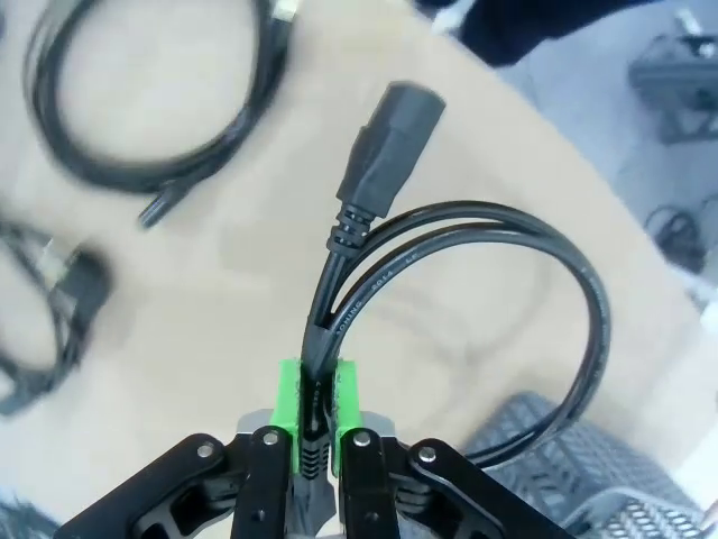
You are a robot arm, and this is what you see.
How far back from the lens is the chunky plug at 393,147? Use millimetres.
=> 135 mm.
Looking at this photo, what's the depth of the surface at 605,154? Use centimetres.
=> 105.2 cm.
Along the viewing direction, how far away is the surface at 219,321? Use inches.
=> 10.1 in.
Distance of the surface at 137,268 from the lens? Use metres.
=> 0.246 m.
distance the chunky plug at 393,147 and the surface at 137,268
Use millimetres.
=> 200 mm.
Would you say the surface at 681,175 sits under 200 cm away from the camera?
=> Yes.
